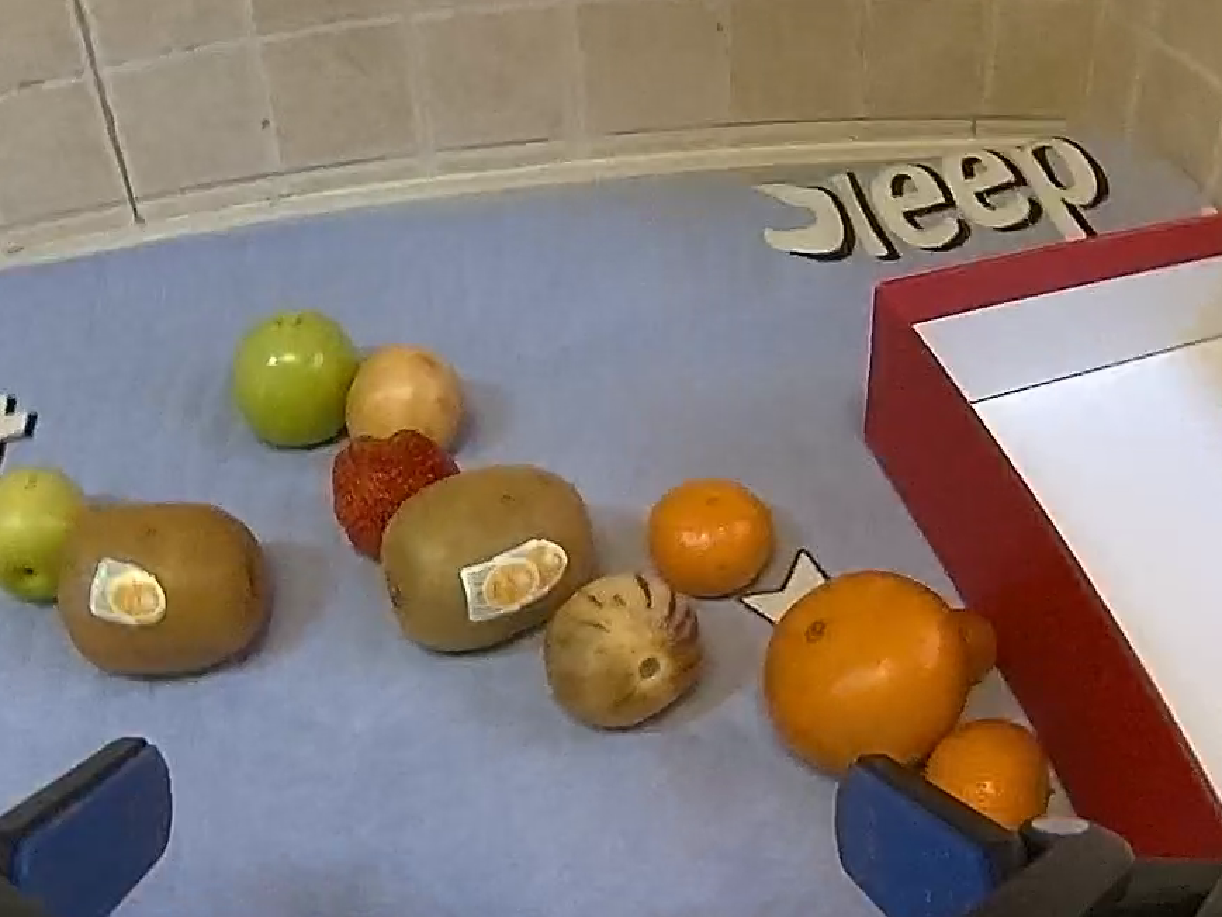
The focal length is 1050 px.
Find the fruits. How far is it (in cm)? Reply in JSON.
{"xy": [488, 560], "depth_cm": 29.9}
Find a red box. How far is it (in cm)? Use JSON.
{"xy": [1039, 552], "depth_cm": 25.6}
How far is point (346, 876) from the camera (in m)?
0.275
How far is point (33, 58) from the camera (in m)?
0.435
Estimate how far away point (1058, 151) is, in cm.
45.5
